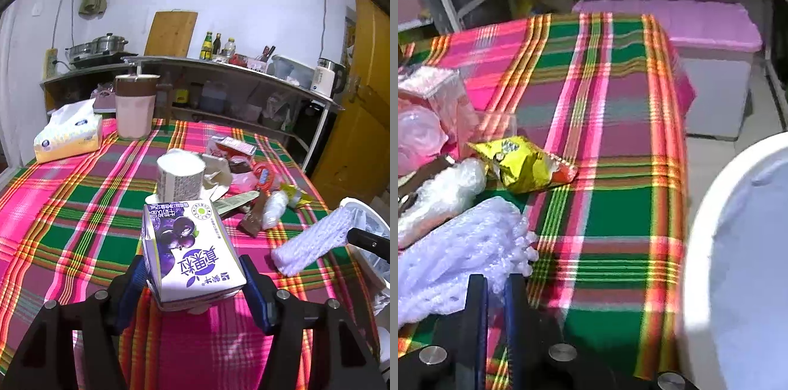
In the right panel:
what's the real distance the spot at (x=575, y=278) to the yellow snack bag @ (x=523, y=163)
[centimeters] 6.9 centimetres
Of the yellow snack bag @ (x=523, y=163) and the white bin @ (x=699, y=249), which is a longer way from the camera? the yellow snack bag
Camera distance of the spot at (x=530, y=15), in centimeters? 116.4 centimetres
